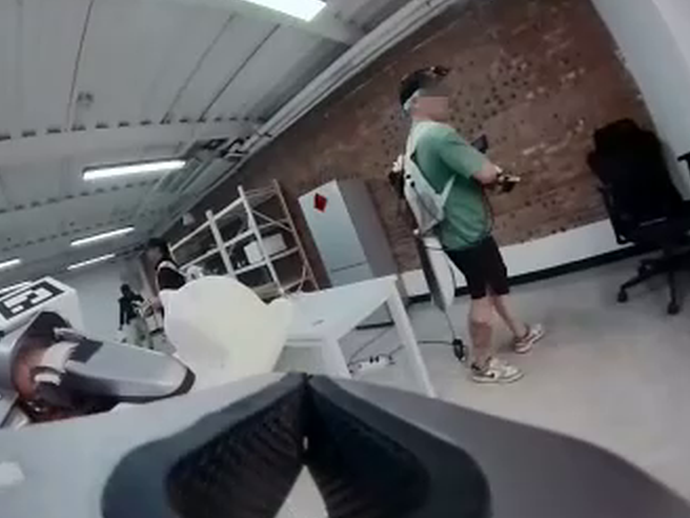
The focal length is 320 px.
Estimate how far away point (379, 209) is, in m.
3.290
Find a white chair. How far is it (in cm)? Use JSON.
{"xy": [219, 323], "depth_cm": 19.4}
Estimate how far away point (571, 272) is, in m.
2.128
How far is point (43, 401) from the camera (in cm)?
16.7
